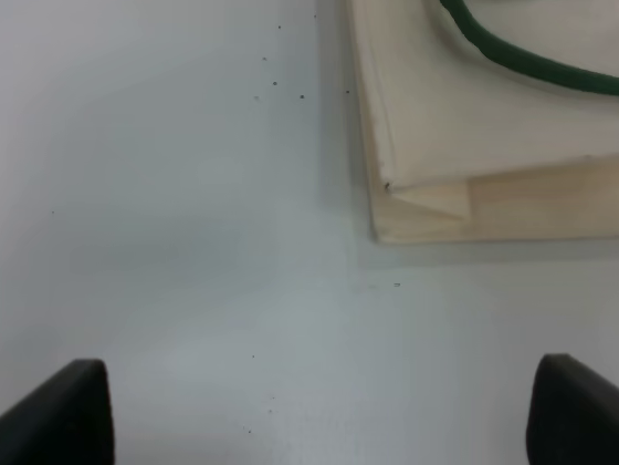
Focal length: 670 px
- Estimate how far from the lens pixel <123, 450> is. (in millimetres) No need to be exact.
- 344mm.
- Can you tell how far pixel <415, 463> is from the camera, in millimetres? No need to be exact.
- 342mm.
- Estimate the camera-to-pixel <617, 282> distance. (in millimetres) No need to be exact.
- 399mm.
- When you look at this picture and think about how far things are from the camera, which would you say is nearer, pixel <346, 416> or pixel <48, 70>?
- Pixel <346, 416>.
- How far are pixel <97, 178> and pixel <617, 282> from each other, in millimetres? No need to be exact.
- 326mm.
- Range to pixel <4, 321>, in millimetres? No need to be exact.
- 382mm.
